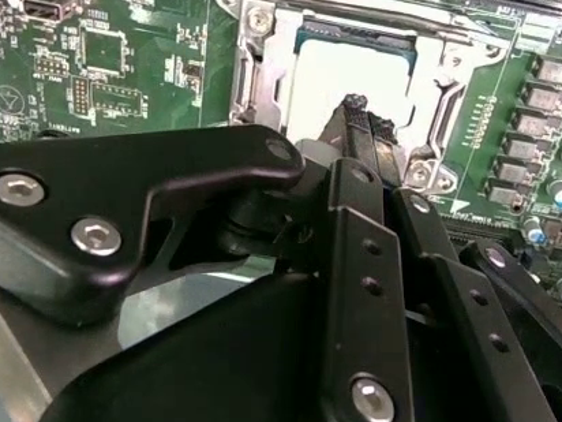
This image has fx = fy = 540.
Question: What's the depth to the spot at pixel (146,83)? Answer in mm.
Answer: I'd say 209 mm.

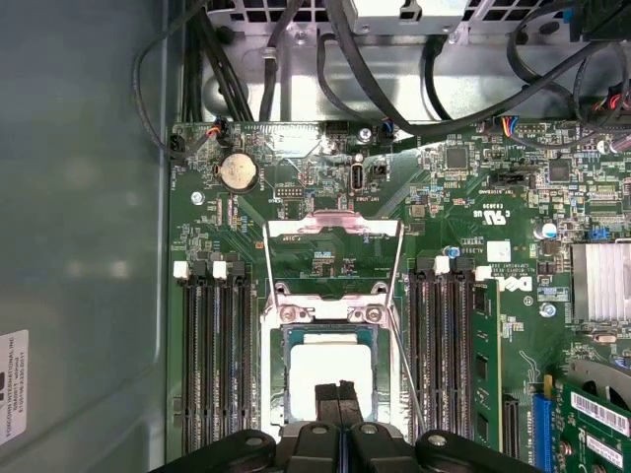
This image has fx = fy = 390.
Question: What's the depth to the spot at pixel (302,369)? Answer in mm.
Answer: I'd say 207 mm.

